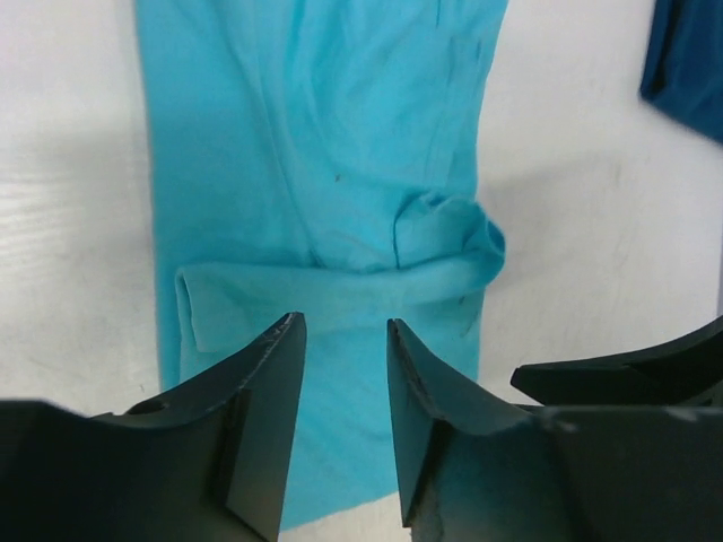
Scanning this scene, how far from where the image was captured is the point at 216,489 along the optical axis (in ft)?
0.216

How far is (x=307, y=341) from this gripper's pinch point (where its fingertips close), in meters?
0.134

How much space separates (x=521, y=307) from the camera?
38.5 cm

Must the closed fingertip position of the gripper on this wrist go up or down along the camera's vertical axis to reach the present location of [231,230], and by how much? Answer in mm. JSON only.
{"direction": "up", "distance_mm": 42}

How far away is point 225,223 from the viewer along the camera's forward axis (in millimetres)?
242

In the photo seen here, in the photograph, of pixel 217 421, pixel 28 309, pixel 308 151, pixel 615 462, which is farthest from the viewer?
pixel 308 151

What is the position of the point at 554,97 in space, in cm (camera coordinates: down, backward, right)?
(-14.8, -36.6, 16.2)

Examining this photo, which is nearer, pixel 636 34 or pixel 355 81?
pixel 355 81

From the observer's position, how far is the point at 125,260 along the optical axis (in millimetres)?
223

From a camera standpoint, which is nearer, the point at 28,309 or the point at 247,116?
the point at 28,309

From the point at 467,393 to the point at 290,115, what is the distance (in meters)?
0.210

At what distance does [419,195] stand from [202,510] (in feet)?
0.848

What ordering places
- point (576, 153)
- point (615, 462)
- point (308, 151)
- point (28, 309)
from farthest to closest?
point (576, 153) → point (308, 151) → point (28, 309) → point (615, 462)

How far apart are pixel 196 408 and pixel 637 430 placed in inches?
2.51

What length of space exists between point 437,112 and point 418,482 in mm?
271

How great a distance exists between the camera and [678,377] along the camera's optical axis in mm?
205

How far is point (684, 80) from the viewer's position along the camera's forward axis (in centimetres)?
42.2

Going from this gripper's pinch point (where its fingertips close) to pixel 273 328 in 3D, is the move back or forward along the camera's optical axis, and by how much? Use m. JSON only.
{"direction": "back", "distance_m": 0.020}

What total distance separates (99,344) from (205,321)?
0.052m

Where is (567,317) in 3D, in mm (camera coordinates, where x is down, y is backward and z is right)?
(40, -422, 199)

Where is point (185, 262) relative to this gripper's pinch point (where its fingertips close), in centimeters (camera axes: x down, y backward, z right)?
(-2.4, -8.7, -8.7)

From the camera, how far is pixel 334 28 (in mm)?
251

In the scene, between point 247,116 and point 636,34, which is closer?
point 247,116

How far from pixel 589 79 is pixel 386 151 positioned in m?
0.230

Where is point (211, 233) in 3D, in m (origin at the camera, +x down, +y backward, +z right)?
(-0.023, -0.240, -0.080)

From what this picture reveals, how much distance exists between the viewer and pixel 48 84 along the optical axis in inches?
7.74

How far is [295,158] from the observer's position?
257mm
